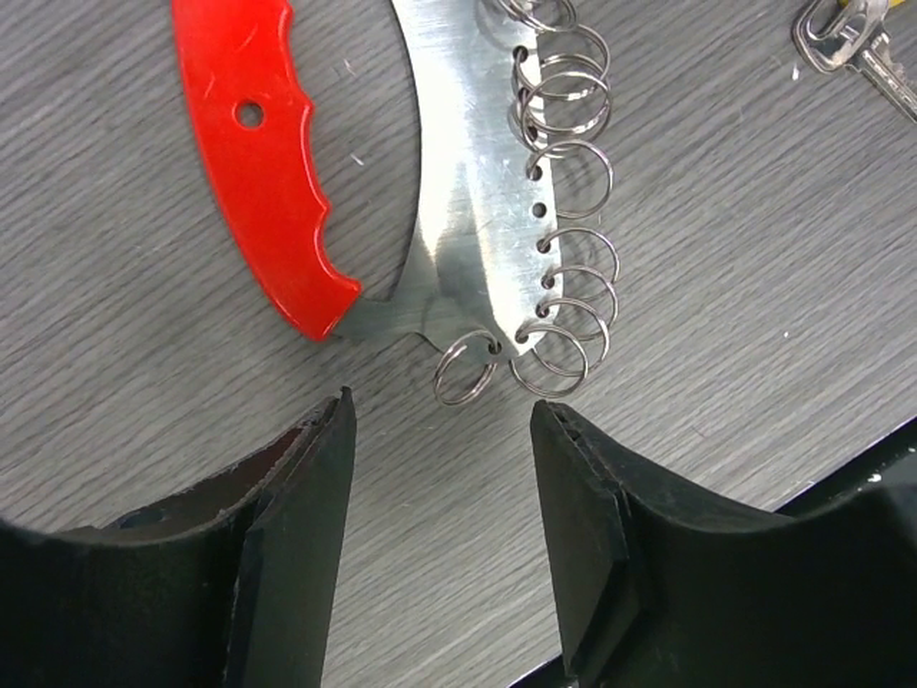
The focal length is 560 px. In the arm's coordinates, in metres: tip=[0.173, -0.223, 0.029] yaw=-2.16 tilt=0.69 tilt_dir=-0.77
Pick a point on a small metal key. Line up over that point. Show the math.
Small metal key: pixel (854, 42)
Spot straight below the gripper: (438, 397)
Gap right in the picture ~ 0.118 m
Gap up in the picture ~ 0.102 m
Picture right, in the arm's axes = (cos(yaw), sin(yaw)) = (cos(-2.16), sin(-2.16)) = (-0.556, -0.831)
Picture up, in the arm's axes = (-sin(yaw), cos(yaw)) = (0.831, -0.556)
Move = gap right * picture right + gap up * picture up = 0.118 * (-0.556, -0.831) + 0.102 * (0.831, -0.556) = (0.019, -0.155) m
Goal = tip + move = (0.173, -0.223) + (0.019, -0.155) = (0.192, -0.378) m
Length of the move = sqrt(0.019**2 + (-0.155)**2) = 0.156 m
Lined up to begin with (within 0.02 m)? 0.156 >= 0.02, so no
